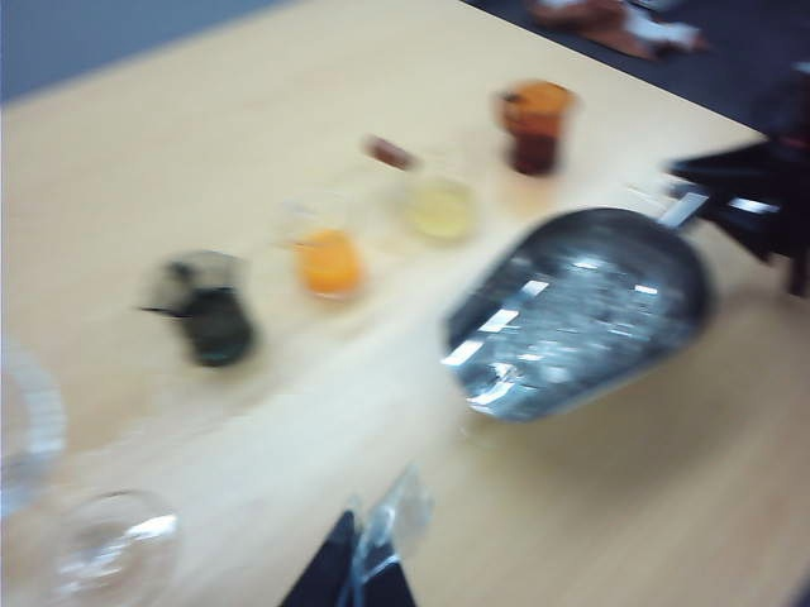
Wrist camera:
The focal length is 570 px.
the ice cubes real-world length (cm): 13
the ice cubes distance from lens (cm): 34
